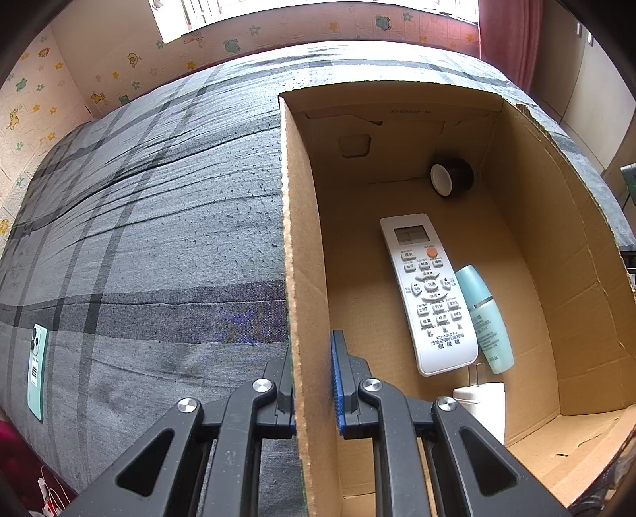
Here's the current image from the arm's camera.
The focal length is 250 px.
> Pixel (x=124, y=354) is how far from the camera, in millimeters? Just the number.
188
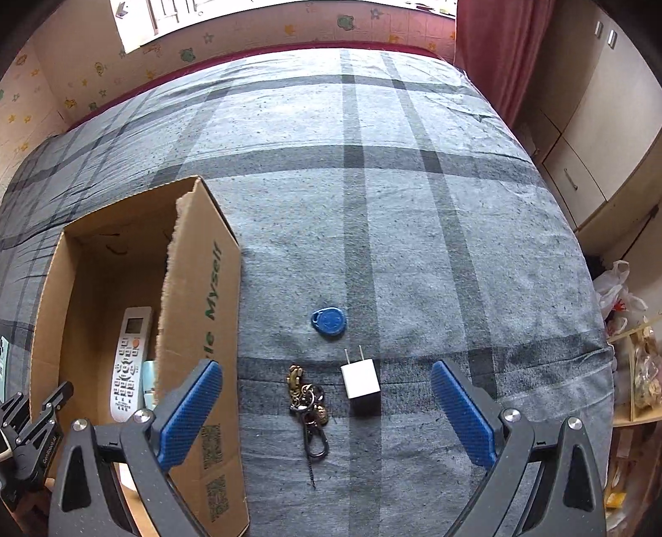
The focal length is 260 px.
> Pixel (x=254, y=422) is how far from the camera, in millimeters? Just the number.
195
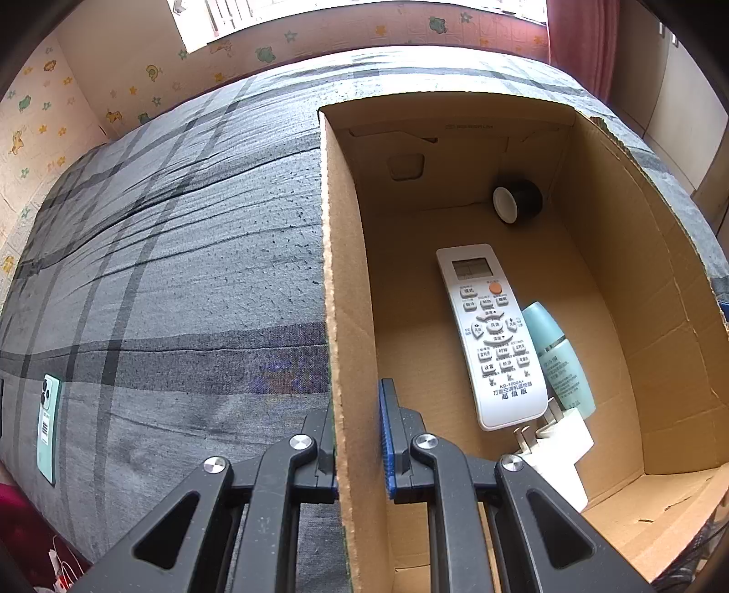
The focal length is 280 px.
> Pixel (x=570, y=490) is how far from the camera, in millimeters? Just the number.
97
